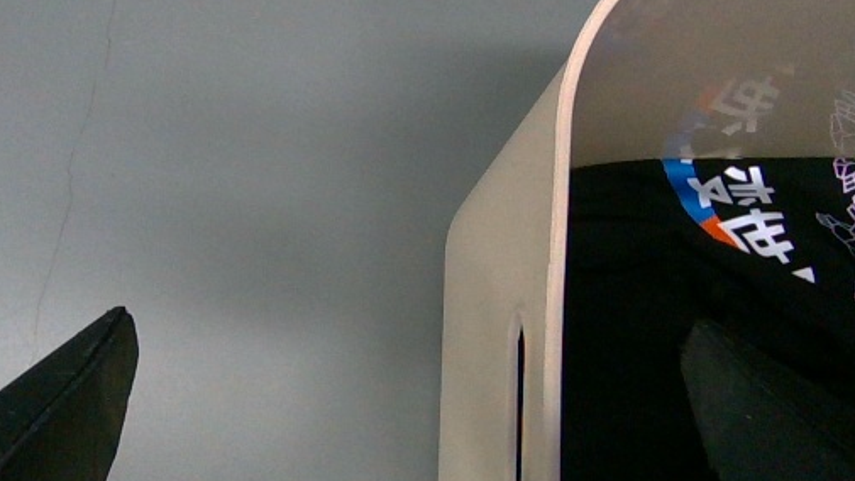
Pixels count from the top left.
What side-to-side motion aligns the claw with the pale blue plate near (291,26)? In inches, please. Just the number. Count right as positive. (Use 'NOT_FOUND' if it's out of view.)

NOT_FOUND

